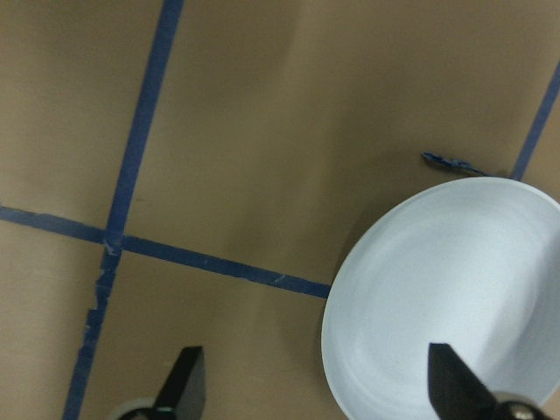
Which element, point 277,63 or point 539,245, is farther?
point 539,245

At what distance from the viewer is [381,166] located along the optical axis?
10.93 inches

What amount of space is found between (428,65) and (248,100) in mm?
123

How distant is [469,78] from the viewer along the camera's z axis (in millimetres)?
276

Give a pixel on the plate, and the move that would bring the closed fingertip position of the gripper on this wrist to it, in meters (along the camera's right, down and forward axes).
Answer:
[455,298], offset (0.118, 0.009, 0.146)

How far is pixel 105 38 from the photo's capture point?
9.06 inches

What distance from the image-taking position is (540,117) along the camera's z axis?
0.953ft

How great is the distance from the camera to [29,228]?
0.810 ft

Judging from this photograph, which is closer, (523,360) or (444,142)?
(444,142)

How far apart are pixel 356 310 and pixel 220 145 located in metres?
0.150

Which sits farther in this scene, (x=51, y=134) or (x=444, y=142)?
(x=444, y=142)

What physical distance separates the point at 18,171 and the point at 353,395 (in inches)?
10.42

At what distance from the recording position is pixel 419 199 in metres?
0.269

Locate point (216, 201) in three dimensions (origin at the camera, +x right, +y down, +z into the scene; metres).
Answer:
(-0.044, -0.005, 0.263)

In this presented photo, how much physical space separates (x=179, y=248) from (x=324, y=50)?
0.157 m

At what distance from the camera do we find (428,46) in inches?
10.48

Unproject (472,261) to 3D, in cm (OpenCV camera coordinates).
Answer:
(14.1, 3.9, 30.1)

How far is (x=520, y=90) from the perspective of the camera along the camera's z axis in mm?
284
